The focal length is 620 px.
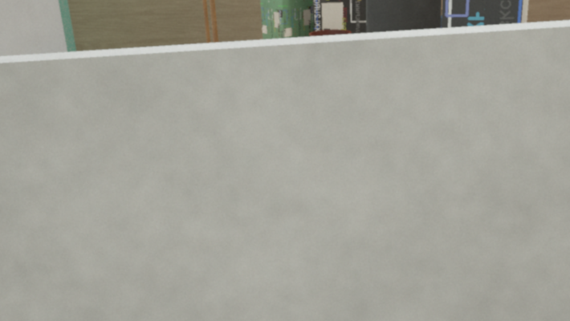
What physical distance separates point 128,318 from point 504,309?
0.247m

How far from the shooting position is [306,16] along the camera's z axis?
112.4 cm

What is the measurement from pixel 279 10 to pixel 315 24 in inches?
2.79

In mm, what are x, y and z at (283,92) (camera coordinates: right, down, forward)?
(-1, -39, 353)

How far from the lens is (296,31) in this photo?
3.678 feet

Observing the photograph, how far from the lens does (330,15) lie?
1074 millimetres

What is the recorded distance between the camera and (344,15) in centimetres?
107.0

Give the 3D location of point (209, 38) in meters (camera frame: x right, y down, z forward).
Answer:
(-0.134, -0.216, 1.100)

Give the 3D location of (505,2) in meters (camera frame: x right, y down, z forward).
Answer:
(0.154, -0.110, 0.431)

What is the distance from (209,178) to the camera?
36.9cm

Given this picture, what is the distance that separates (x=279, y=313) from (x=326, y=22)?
0.758 metres

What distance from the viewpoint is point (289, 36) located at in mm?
1115

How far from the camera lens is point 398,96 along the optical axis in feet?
1.178

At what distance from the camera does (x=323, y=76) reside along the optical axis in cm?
35.2

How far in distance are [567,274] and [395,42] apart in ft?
0.653

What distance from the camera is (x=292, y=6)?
1.102 metres
